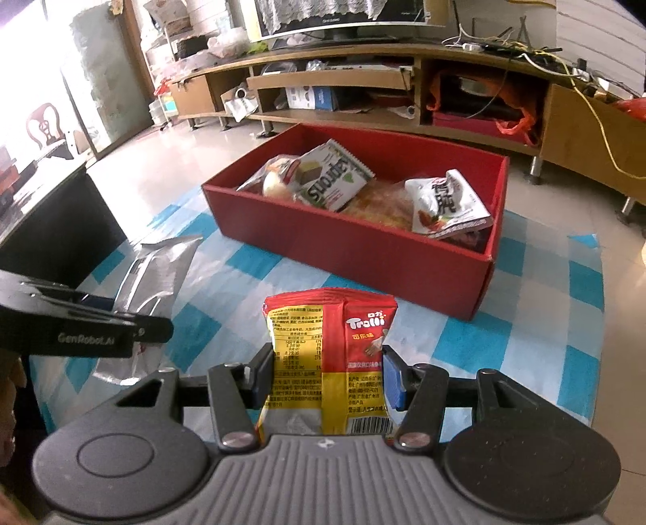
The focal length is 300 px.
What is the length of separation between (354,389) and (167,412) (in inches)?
3.17

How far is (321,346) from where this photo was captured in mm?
132

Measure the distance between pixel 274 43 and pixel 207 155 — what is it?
70.4 centimetres

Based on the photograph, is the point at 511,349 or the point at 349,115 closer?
the point at 511,349

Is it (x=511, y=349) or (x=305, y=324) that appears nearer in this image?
(x=305, y=324)

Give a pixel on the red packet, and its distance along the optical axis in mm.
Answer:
(329, 343), 133 mm

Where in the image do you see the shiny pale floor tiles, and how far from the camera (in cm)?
(169, 170), 128.5 cm

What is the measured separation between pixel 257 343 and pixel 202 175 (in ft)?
3.684

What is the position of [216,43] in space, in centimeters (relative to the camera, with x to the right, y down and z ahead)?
(-56.7, -123.5, 112.8)

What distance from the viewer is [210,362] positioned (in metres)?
0.233

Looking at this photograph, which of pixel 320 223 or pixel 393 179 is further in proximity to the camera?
pixel 393 179

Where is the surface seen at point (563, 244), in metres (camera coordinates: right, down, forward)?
(0.269, -0.041, 0.262)

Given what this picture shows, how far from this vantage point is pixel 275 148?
359mm

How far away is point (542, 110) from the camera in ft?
2.116

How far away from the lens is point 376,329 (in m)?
0.138

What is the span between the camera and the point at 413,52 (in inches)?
26.24

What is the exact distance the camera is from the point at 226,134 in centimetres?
141.8

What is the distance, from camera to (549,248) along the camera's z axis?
0.857 ft
